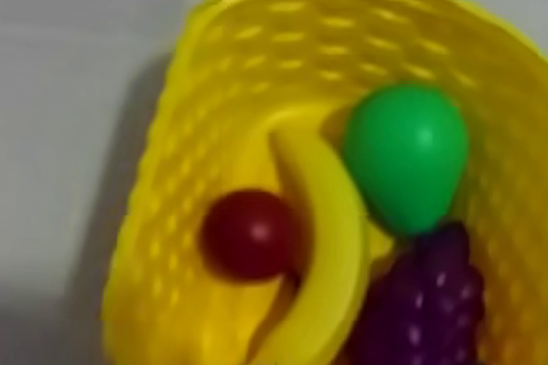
Q: How wide do my fingers need to spread to hold the pear @ [407, 155] (cm)? Round it. Format: JSON
A: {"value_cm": 7}
Q: 9.9cm: is the small red fruit @ [250, 234] wider than that? Format: JSON
A: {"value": false}
Q: What's the spatial distance between the pear @ [407, 155] and the banana @ [325, 254] (cm)? Round it. Format: JSON
A: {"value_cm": 7}
Q: Determine the distance from the yellow basket @ [527, 147] to the small red fruit @ [250, 234]. Report lengths in cm. Round it. Format: JSON
A: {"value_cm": 15}
